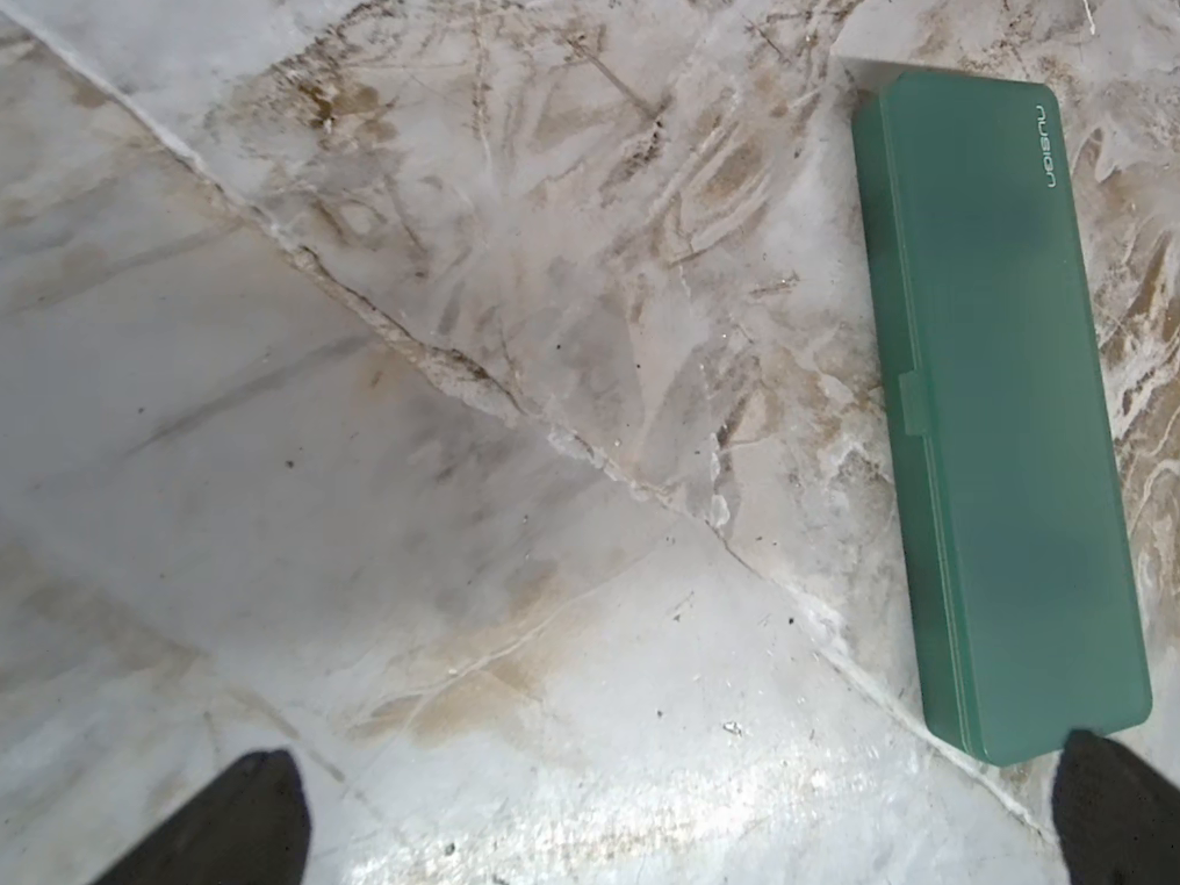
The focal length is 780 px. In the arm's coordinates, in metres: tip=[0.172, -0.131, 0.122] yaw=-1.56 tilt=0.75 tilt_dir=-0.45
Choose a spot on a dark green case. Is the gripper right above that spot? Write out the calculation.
Dark green case: at (1000, 432)
Where the gripper would land: (507, 635)
Error right in the image ≈ 0.139 m
Error up in the image ≈ 0.050 m
Image right, in the arm's axes = (cos(yaw), sin(yaw)) = (cos(-1.56), sin(-1.56)) = (0.011, -1.000)
Image up, in the arm's axes = (-sin(yaw), cos(yaw)) = (1.000, 0.011)
Move = error right × image right + error up × image up = 0.139 × (0.011, -1.000) + 0.050 × (1.000, 0.011) = (0.052, -0.138) m
Goal = tip + move = (0.172, -0.131) + (0.052, -0.138) = (0.224, -0.269) m
Distance to move = √(0.052² + (-0.138)²) = 0.147 m
Lined up (within 0.02 m)? 0.147 ≥ 0.02, so no
